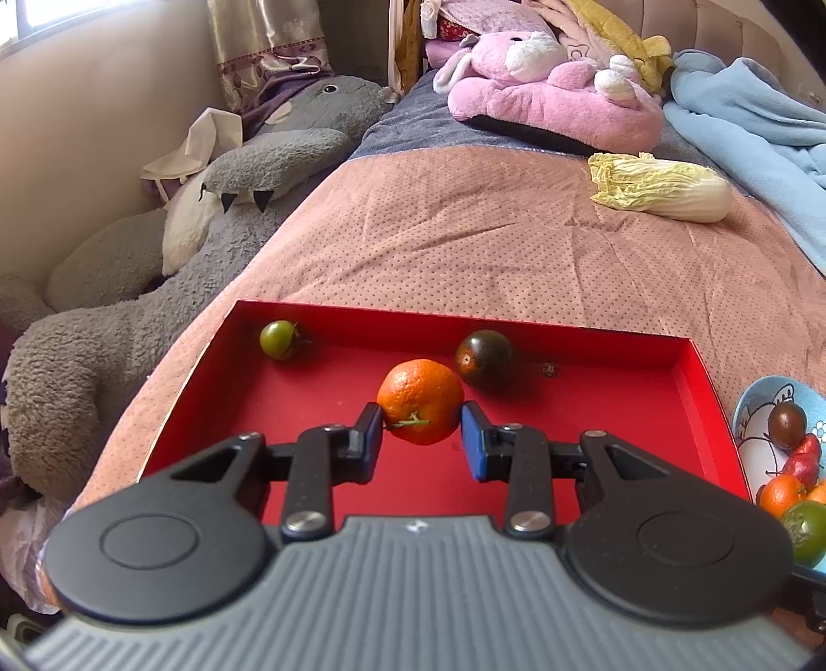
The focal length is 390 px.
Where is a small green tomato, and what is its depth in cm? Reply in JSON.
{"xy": [276, 338], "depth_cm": 23.8}
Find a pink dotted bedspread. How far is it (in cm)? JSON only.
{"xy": [480, 232], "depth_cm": 36.3}
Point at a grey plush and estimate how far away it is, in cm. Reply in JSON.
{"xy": [110, 269], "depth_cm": 65.3}
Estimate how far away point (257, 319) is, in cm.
25.5
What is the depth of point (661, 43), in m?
0.749
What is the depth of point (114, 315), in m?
0.551
